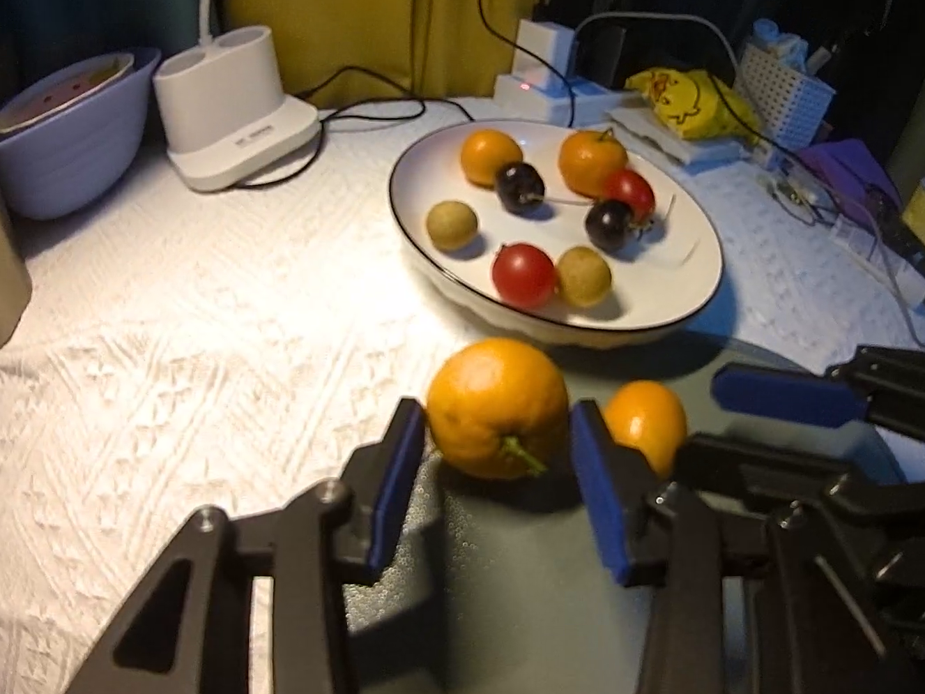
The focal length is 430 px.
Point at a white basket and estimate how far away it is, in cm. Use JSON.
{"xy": [794, 102], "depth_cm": 34.5}
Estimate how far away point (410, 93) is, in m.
0.336
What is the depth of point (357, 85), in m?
0.316
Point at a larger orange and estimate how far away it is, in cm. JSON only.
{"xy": [495, 407], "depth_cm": 11.0}
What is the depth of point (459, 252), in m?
0.202
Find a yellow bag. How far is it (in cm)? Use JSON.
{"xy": [685, 102], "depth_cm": 31.5}
